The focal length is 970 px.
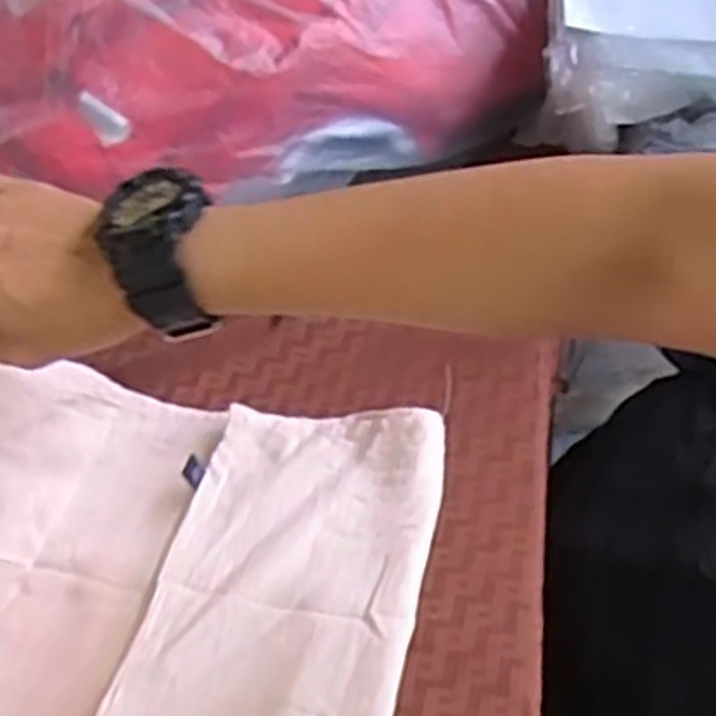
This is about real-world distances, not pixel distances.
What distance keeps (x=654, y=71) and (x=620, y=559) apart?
0.301 metres

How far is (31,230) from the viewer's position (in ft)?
1.418

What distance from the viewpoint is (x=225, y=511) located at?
57.6 cm

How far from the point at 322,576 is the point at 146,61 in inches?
12.28

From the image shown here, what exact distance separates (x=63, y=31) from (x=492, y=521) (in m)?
0.375

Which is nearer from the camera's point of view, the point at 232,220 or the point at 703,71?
the point at 232,220

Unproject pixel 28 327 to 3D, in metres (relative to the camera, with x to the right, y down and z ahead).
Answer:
(-0.142, -0.015, 0.433)

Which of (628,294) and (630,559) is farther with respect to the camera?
(630,559)

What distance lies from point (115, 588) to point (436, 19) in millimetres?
414

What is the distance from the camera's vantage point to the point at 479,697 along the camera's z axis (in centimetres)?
49.7

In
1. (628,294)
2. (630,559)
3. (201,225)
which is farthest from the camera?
(630,559)

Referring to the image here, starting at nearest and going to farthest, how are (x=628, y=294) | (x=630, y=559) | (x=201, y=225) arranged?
1. (x=628, y=294)
2. (x=201, y=225)
3. (x=630, y=559)

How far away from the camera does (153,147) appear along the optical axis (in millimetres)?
584

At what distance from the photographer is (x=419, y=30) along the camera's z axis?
0.645 metres

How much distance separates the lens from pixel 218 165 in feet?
1.979

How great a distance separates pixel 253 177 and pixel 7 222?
0.717 feet

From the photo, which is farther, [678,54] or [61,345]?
[678,54]

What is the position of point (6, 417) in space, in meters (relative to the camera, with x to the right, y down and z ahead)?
(-0.192, 0.030, 0.556)

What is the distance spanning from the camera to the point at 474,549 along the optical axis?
0.552 meters

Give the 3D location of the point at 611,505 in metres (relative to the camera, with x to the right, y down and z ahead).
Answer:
(0.160, 0.091, 0.623)

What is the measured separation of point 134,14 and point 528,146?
34.0 centimetres

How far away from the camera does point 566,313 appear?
1.276ft

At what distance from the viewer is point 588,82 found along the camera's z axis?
23.83 inches
